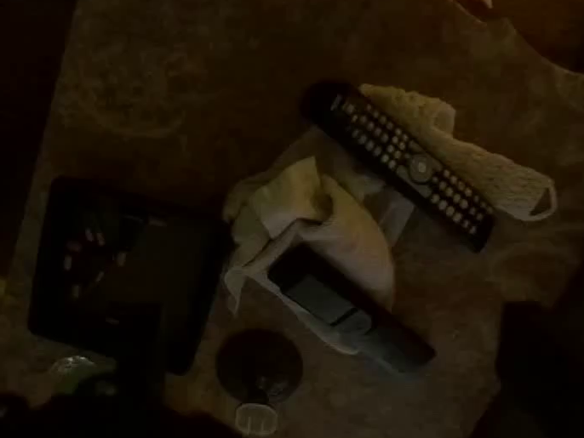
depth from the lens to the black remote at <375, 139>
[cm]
Approx. 53.5 cm.
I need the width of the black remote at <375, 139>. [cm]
Approx. 4.5 cm.
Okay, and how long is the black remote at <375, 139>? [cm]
Approx. 21.2 cm.
